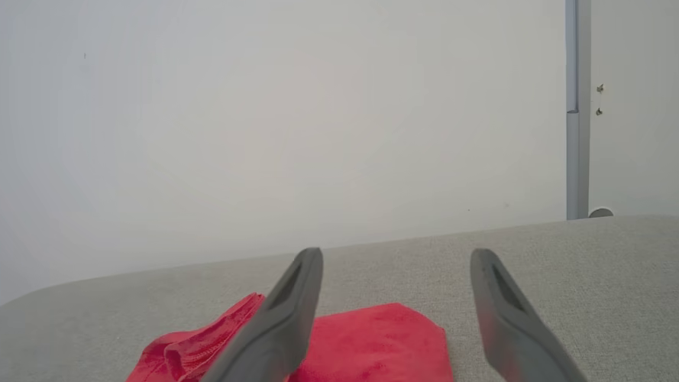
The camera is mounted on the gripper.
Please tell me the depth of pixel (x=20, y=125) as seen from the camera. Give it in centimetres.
About 80.2 cm
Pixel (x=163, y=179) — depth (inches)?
About 30.2 in
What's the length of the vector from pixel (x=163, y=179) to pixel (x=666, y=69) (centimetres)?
About 89.2 cm
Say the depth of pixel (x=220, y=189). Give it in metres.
About 0.744 m
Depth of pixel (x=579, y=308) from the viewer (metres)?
About 0.278 m
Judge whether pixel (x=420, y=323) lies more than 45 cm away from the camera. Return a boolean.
False
